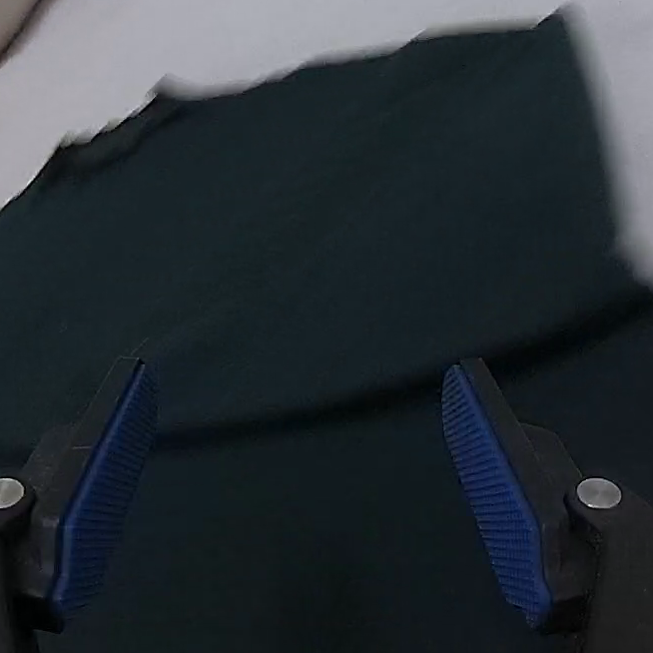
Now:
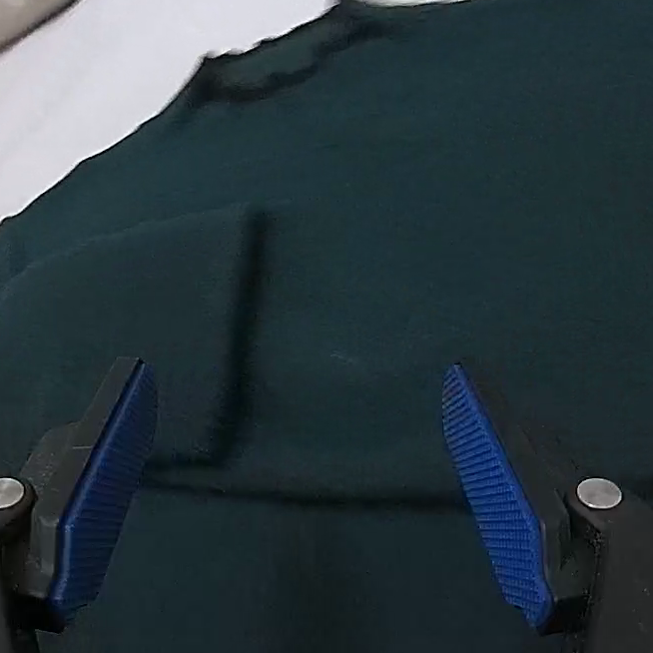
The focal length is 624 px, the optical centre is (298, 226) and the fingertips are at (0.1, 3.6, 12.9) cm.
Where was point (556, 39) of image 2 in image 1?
[313, 106]
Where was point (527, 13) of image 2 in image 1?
[291, 89]
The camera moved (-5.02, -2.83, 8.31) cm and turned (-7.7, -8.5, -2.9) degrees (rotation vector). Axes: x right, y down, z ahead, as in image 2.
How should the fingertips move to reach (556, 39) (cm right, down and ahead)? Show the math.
In image 1: (313, 106)
Lens distortion: too large to triangulate
Estimated depth ≈ 22.4 cm
Right of the camera ≈ 10.2 cm
Down from the camera ≈ -7.4 cm
Offset = (right, down, depth) - fingertips = (10.2, -7.4, 22.4) - (0.1, 3.6, 12.9) = (10.1, -11.0, 9.5) cm
Would the fingertips close on that exact spot? no
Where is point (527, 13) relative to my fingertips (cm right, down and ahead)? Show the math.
In image 1: (291, 89)
Lens distortion: too large to triangulate
Estimated depth ≈ 24.2 cm
Right of the camera ≈ 9.7 cm
Down from the camera ≈ -9.1 cm
Offset = (right, down, depth) - fingertips = (9.7, -9.1, 24.2) - (0.1, 3.6, 12.9) = (9.6, -12.7, 11.3) cm
Would the fingertips close on that exact spot? no
